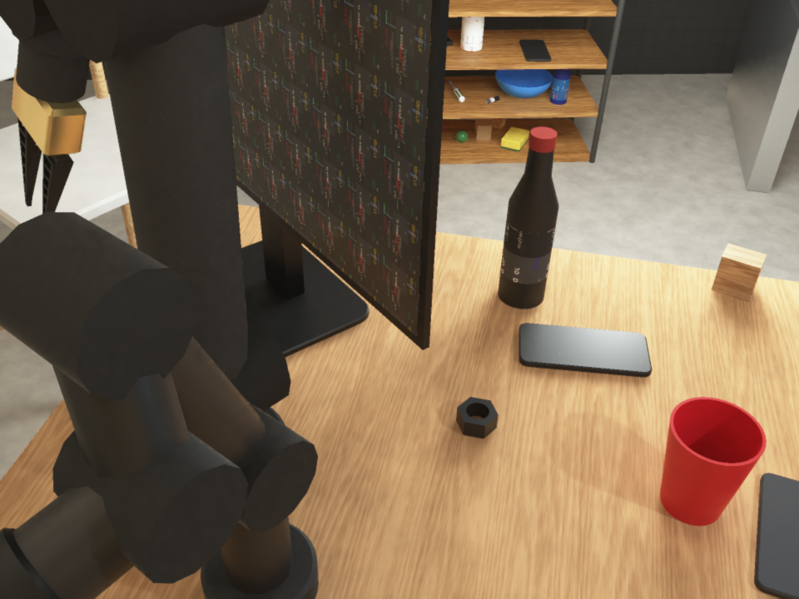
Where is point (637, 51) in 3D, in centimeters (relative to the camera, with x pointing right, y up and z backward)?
(91.4, 95.5, -316.5)

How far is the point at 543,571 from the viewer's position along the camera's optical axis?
74.8 centimetres

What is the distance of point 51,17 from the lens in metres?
0.713

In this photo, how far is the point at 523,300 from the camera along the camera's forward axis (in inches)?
40.85

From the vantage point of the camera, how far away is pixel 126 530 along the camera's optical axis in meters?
0.439

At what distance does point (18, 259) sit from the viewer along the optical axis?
0.424 metres

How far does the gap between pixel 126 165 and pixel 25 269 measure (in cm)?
18.5

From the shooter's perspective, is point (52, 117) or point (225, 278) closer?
point (225, 278)

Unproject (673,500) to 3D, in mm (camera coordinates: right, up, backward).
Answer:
(261, -191, -784)

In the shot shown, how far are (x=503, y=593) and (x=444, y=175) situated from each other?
1952 mm

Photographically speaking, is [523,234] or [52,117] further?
[523,234]

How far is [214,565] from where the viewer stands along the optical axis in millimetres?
706

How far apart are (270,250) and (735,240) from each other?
1706 mm

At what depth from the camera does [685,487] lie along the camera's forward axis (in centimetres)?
75.9

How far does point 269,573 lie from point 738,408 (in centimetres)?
45.3

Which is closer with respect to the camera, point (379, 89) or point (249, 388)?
point (379, 89)

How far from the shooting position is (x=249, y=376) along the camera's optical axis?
2.413 feet
